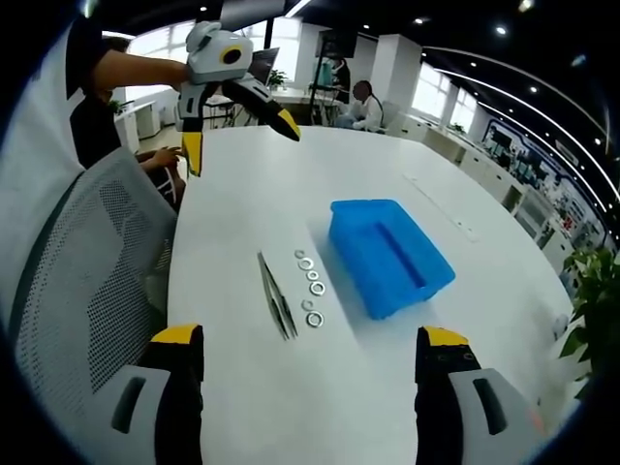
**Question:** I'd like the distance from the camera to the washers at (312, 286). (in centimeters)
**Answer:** 24.5 cm

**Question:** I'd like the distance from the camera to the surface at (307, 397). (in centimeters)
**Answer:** 15.0 cm

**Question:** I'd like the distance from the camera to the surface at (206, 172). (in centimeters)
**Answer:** 41.2 cm

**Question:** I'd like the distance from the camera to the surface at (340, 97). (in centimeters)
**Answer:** 213.6 cm

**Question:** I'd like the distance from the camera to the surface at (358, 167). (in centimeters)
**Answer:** 53.8 cm

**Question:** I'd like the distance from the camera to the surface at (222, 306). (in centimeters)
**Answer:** 20.6 cm

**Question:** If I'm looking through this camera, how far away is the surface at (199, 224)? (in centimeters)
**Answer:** 29.2 cm

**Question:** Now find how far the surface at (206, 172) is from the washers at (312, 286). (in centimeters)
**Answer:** 36.0 cm

